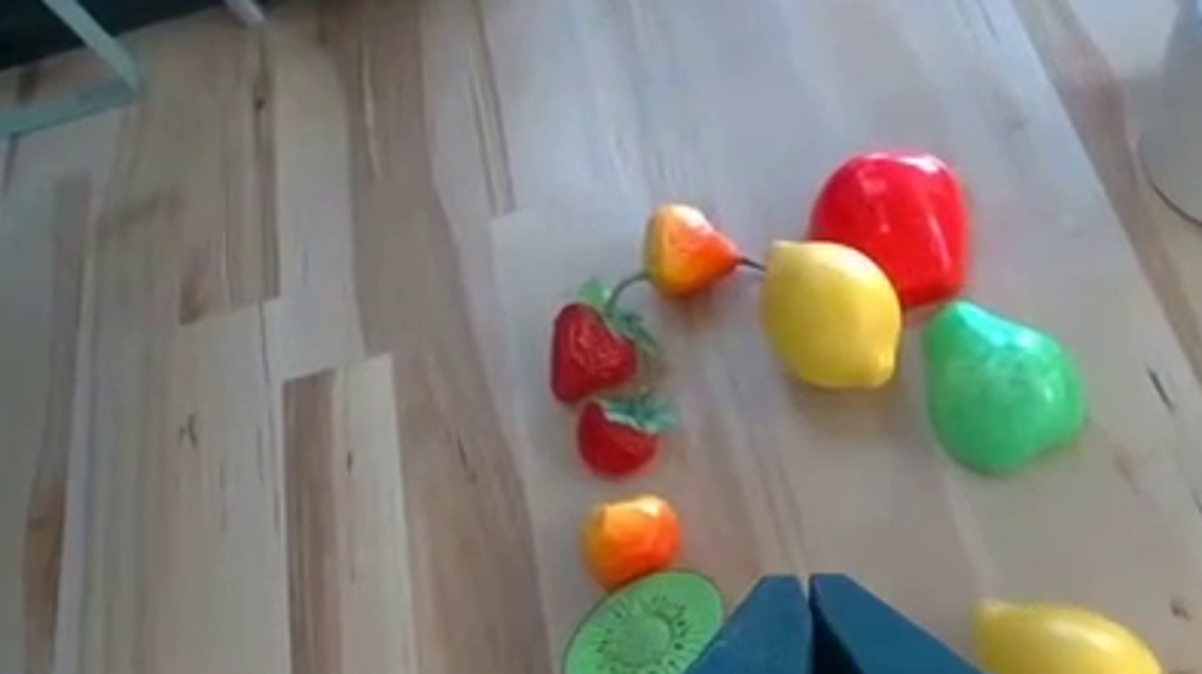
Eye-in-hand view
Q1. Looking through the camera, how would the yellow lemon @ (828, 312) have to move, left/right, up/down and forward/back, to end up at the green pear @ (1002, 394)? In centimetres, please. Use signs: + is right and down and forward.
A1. +5.4, +2.6, -0.2

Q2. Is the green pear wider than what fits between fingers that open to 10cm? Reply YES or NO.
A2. NO

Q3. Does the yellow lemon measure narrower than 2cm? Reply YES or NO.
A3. NO

